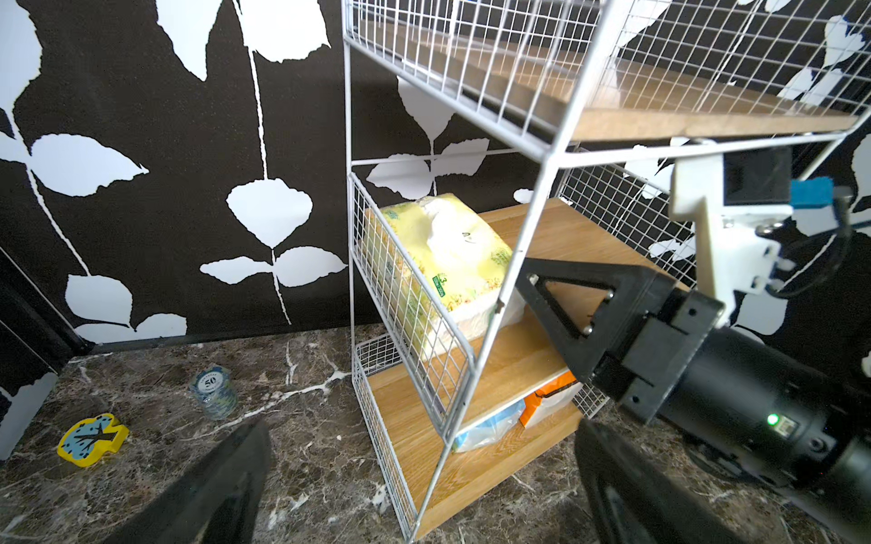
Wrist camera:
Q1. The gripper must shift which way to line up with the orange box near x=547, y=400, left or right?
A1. right

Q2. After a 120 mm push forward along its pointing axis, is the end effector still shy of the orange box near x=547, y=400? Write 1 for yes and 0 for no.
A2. 1

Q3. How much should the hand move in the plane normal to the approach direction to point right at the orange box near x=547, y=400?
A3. right 154 mm; down 235 mm

